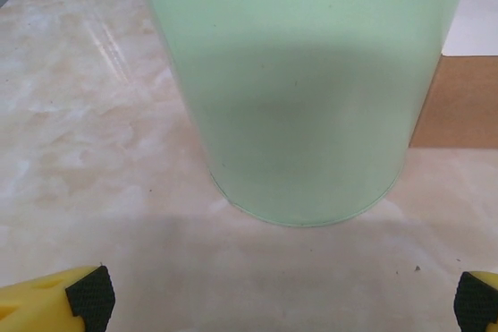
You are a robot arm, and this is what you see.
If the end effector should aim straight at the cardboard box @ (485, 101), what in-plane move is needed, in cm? right 8.7 cm; up 2.8 cm
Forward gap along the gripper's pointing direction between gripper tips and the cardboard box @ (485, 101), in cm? 7.7 cm
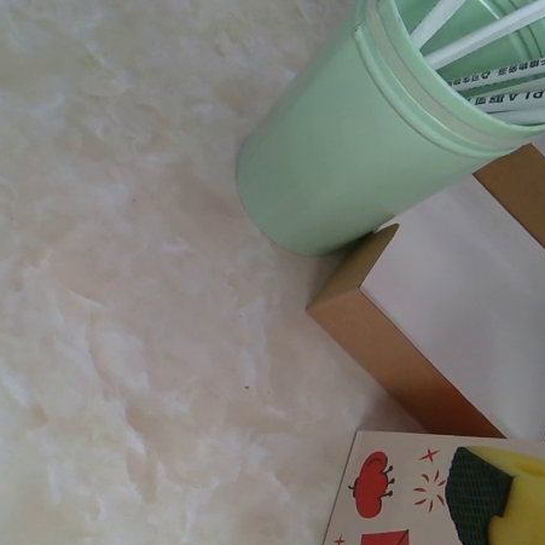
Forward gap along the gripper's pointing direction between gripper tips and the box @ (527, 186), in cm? 30.5 cm
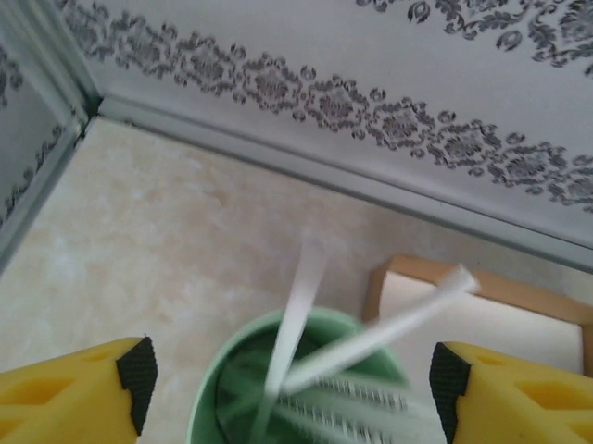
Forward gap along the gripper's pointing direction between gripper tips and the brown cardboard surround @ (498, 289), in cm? 18.9 cm
